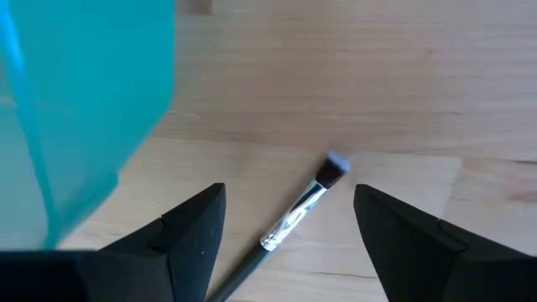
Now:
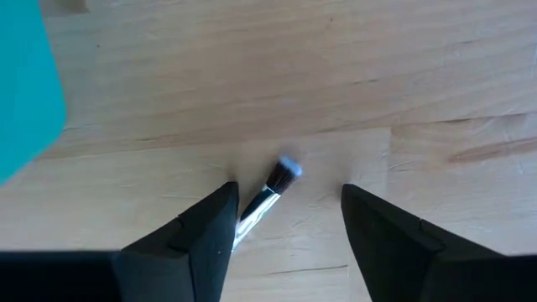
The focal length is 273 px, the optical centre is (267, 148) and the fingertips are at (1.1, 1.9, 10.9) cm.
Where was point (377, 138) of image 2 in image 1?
[446, 166]
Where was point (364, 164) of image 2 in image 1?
[428, 188]
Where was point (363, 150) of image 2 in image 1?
[430, 175]
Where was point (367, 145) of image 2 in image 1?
[435, 171]
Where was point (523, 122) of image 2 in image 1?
out of view
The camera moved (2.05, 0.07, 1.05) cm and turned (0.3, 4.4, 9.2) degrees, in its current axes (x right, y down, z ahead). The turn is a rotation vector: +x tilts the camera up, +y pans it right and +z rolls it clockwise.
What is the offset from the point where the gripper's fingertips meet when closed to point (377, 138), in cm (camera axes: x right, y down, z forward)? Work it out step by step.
In image 1: (446, 166)
Lens distortion: small
Without the rotation = (446, 166) rotated by (-0.3, -4.4, -9.2) degrees = (418, 141)
Disparity in x = 418 − 377 = 41 px
Pixels from centre = 418 − 267 = 151 px
Depth = (focal length × move right − pixels from centre × move ahead) / disparity = (273 × 2.05 − 151 × 1.05) / 41 = (559.65 − 158.55) / 41 = 401.1 / 41 = 9.8 cm
Right of the camera = (x − centre x) × depth / focal length = (377 − 267) × 9.8 / 273 = 3.9 cm
Down from the camera = (y − centre y) × depth / focal length = (138 − 148) × 9.8 / 273 = -0.4 cm
From the fingertips = (right, down, depth) − fingertips = (3.9, -0.4, 9.8) − (1.1, 1.9, 10.9) = (2.8, -2.3, -1.1) cm
Between the fingers? no
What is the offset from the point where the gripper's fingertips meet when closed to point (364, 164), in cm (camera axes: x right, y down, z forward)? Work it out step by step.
In image 1: (428, 188)
Lens distortion: small
Without the rotation = (428, 188) rotated by (-0.3, -4.4, -9.2) degrees = (405, 164)
Disparity in x = 405 − 364 = 41 px
Pixels from centre = 405 − 267 = 138 px
Depth = (focal length × move right − pixels from centre × move ahead) / disparity = (273 × 2.05 − 138 × 1.05) / 41 = (559.65 − 144.9) / 41 = 414.75 / 41 = 10.1 cm
Right of the camera = (x − centre x) × depth / focal length = (364 − 267) × 10.1 / 273 = 3.6 cm
Down from the camera = (y − centre y) × depth / focal length = (164 − 148) × 10.1 / 273 = 0.6 cm
From the fingertips = (right, down, depth) − fingertips = (3.6, 0.6, 10.1) − (1.1, 1.9, 10.9) = (2.5, -1.3, -0.8) cm
Between the fingers? maybe
